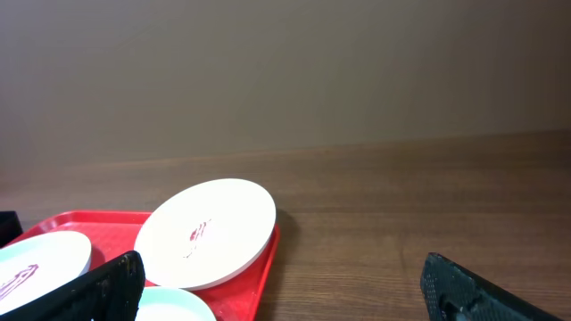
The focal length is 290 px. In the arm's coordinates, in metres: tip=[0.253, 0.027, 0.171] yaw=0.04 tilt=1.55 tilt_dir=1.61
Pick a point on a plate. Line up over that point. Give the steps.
Plate: pixel (202, 237)
Going straight down, the gripper lands: below the image
Gap right in the image ≈ -0.131 m
Gap up in the image ≈ 0.231 m
Image right, in the arm's axes = (cos(yaw), sin(yaw)) = (cos(0.04), sin(0.04)) = (0.999, 0.040)
Image up, in the arm's axes = (-sin(yaw), cos(yaw)) = (-0.040, 0.999)
Move = gap right × image right + gap up × image up = -0.131 × (0.999, 0.040) + 0.231 × (-0.040, 0.999) = (-0.140, 0.226) m
New position = tip + move = (0.253, 0.027) + (-0.140, 0.226) = (0.113, 0.253) m
Length of the move = √((-0.140)² + 0.226²) = 0.266 m
Lined up before the move (within 0.02 m)? 0.266 ≥ 0.02, so no
